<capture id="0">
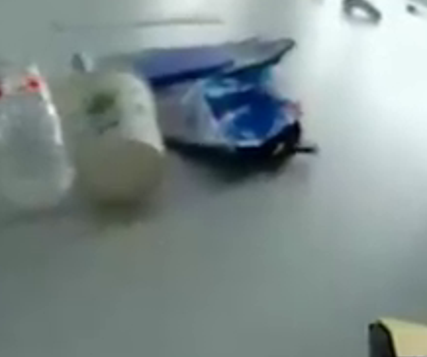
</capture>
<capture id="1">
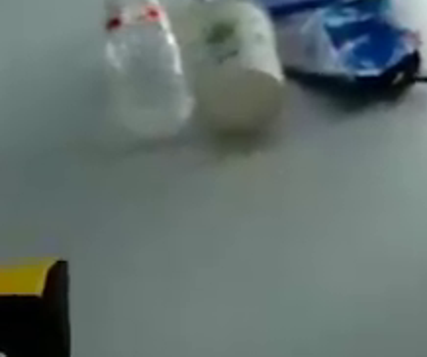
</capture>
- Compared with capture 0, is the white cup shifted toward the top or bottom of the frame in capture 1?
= top
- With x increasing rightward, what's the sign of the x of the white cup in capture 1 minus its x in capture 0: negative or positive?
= positive
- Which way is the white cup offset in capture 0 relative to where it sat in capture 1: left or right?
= left
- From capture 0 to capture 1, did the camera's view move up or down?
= down
